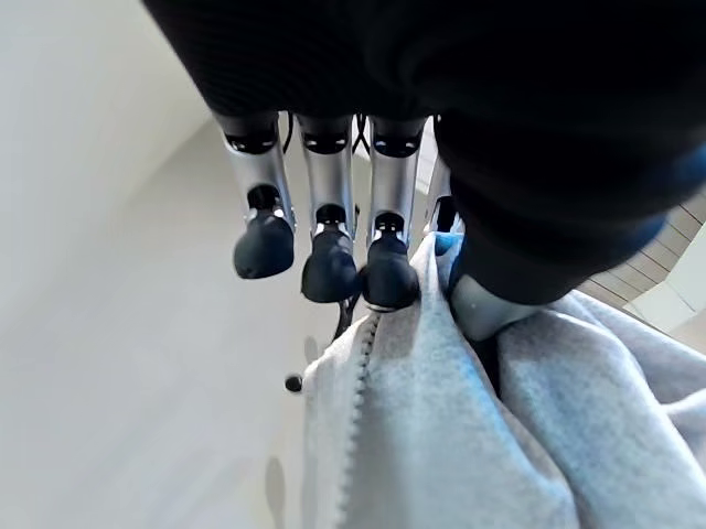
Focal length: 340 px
Prompt: Determine whether pixel (338, 227) is located at a distance greater than 60 mm from the camera.
Response: Yes.

Prompt: Find the distance between pixel (338, 227) and pixel (388, 174). Tell me briefly.
Response: It comes to 30 mm.

Prompt: Depth reading at pixel (557, 457)? Tell me briefly.
Response: Around 77 mm.

